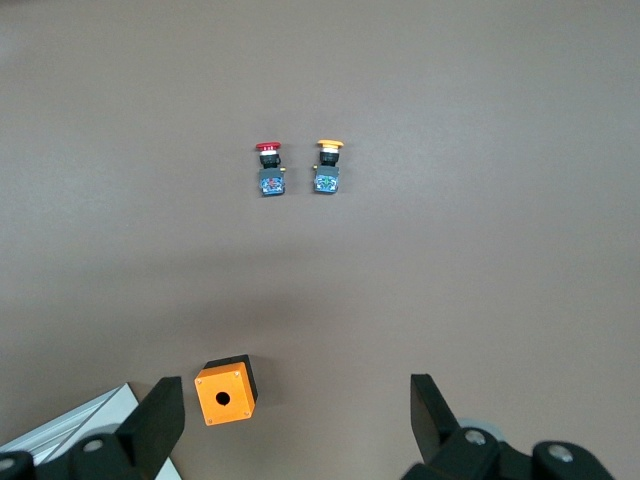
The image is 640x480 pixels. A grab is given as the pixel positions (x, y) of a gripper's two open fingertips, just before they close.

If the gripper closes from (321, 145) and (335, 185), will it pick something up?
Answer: No

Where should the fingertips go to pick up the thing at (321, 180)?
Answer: [[311, 165], [344, 169]]

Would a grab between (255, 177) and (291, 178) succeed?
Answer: Yes

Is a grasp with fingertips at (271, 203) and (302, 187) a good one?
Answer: No

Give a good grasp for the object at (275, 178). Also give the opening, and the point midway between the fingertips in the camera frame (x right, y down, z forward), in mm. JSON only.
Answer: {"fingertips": [[255, 171], [291, 167]], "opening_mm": 55, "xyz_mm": [-75, -111, 597]}

